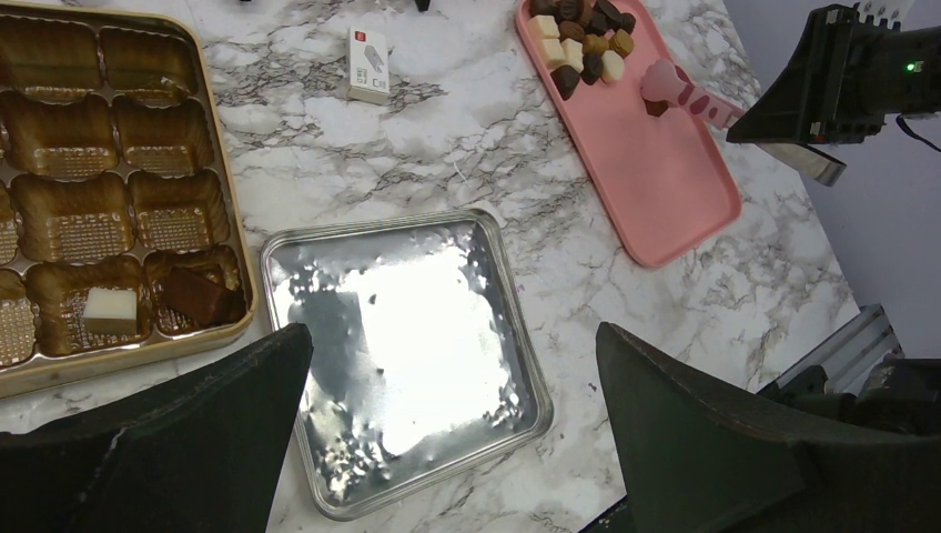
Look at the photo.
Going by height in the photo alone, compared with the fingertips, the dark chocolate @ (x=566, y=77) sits higher.
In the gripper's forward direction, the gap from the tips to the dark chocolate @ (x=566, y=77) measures 37.4 cm.
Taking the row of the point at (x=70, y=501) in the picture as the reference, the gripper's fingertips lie above it.
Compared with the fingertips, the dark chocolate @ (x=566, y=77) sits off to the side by 10.1 cm right.
